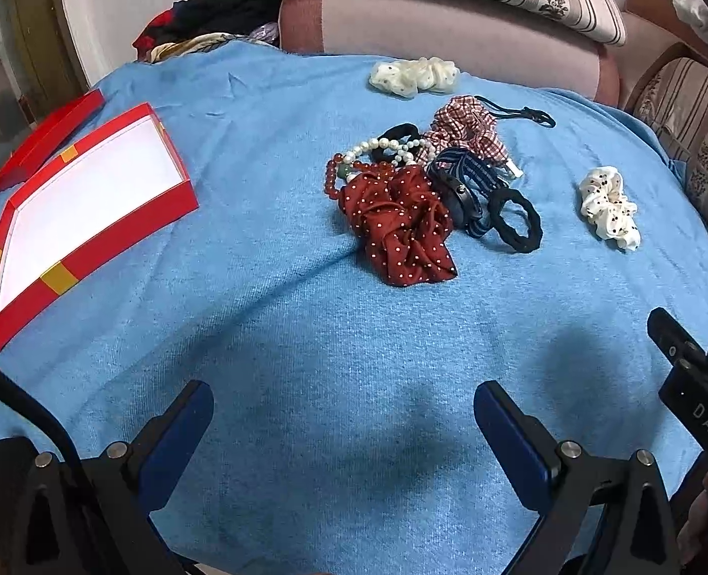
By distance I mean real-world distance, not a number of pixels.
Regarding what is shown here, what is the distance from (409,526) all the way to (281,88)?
470 millimetres

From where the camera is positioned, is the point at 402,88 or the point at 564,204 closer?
the point at 564,204

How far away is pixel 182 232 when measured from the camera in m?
0.202

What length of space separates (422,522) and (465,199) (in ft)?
0.625

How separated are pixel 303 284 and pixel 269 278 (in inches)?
0.82

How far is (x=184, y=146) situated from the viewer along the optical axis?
10.55 inches

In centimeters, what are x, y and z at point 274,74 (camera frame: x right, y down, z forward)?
(-11.9, -32.6, 37.7)

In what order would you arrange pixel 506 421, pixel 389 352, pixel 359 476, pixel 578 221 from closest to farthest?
1. pixel 506 421
2. pixel 359 476
3. pixel 389 352
4. pixel 578 221

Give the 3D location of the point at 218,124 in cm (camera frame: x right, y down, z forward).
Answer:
(-15.4, -18.8, 29.2)

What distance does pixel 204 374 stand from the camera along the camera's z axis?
14.6 centimetres

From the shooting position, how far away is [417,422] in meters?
0.139

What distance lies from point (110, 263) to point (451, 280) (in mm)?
251

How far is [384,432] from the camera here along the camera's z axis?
0.136 meters

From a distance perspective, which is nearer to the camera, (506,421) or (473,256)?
(506,421)

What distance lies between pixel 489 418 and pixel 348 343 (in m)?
0.086

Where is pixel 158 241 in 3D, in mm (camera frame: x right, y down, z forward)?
(-148, -35, 197)

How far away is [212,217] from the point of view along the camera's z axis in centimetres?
21.2

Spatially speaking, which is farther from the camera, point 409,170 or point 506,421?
point 409,170

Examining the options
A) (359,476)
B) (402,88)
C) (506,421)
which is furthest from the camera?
(402,88)

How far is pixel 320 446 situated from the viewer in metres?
0.132

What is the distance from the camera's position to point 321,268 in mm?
183

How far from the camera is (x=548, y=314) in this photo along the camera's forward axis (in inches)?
6.81

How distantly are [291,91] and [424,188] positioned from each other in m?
0.271
